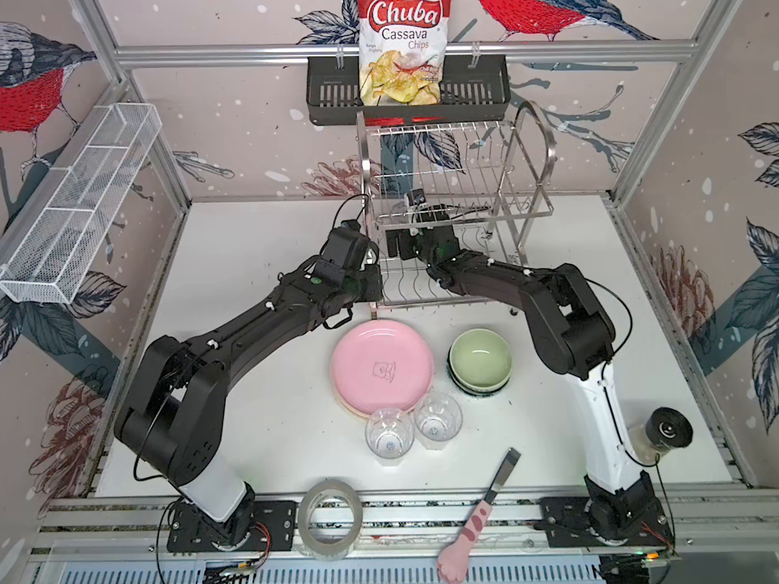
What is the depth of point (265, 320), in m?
0.56
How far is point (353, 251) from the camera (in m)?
0.70
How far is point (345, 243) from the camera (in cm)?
68.6
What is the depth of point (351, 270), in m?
0.71
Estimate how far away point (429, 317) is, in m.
1.00
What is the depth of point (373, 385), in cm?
88.1
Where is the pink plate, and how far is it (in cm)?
(379, 364), 90.8 cm
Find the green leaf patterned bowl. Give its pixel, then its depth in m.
(477, 378), 0.876 m
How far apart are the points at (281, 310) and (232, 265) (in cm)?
57.1
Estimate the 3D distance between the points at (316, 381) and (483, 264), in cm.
41.5
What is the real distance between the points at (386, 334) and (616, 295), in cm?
49.0
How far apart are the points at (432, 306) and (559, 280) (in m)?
0.35
